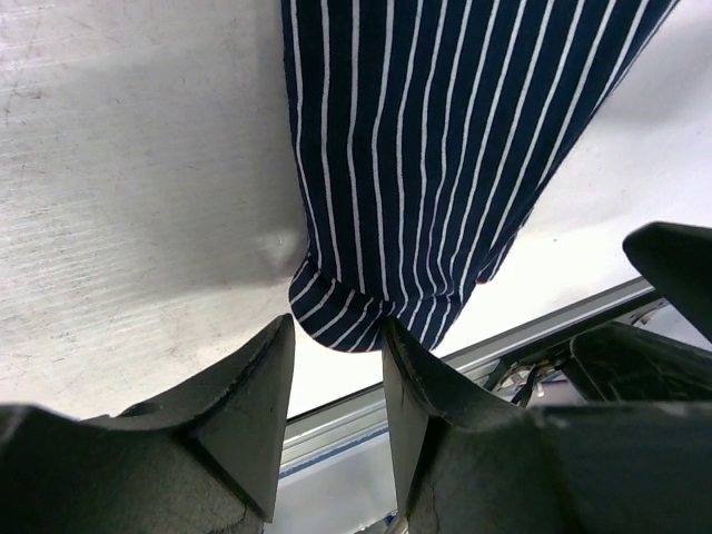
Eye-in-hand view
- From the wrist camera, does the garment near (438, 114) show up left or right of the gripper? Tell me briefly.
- right
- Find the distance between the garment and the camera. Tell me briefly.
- About 11.7 cm.
